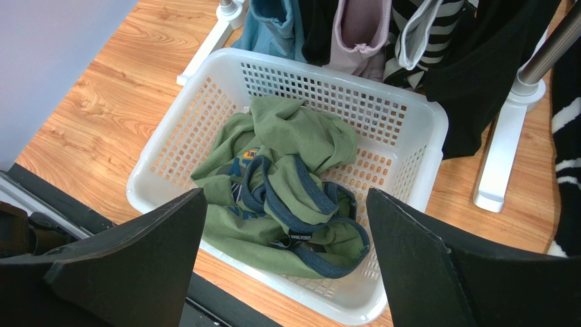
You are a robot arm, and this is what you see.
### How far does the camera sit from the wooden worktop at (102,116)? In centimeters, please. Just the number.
59.0

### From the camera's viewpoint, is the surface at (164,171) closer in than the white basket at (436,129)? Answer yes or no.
No.

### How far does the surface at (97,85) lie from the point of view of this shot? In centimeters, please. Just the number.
62.8

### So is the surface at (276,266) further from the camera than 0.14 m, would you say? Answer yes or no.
Yes.

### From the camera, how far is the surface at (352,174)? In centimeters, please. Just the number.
43.0

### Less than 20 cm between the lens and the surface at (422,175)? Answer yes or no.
No.

